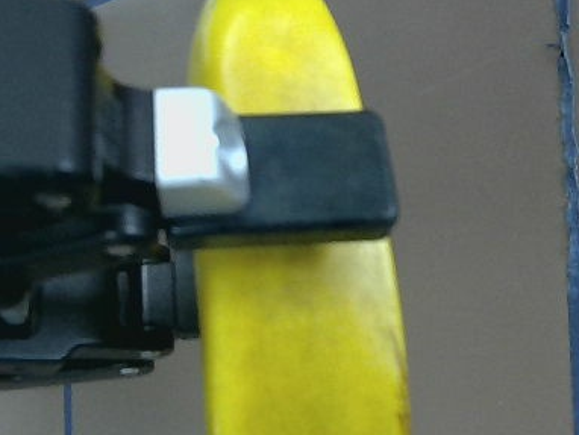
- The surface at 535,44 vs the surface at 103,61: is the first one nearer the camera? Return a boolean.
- true
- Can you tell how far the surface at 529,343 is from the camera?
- Maybe 36.5 cm.
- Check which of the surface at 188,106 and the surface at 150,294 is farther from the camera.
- The surface at 150,294 is further.
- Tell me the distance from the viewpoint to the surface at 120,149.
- I'd say 9.3 cm.
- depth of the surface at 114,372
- Its depth is about 17.4 cm.
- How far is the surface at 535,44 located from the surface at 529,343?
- approx 15.2 cm
